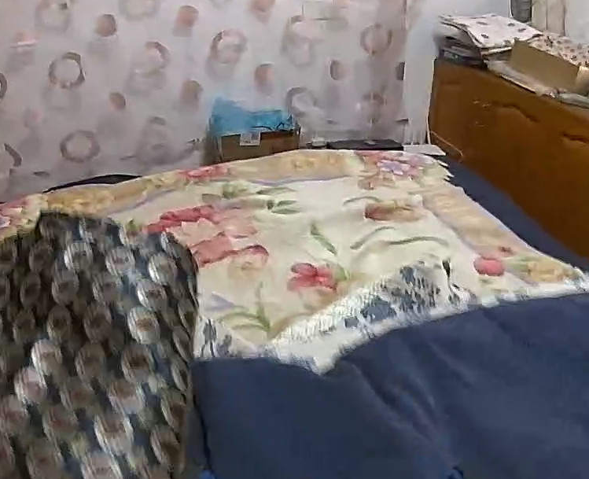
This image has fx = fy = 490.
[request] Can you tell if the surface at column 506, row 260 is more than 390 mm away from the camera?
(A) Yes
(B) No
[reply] (A)
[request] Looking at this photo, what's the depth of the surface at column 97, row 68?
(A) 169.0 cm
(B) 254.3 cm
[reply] (A)
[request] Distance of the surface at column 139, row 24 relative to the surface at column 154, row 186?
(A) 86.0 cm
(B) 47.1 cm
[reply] (A)
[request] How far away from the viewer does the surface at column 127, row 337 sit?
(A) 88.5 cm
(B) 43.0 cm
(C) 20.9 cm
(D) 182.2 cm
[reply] (C)
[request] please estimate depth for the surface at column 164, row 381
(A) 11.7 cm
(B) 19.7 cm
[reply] (B)
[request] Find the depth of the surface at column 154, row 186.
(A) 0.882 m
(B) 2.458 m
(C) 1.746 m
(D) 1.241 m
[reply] (D)
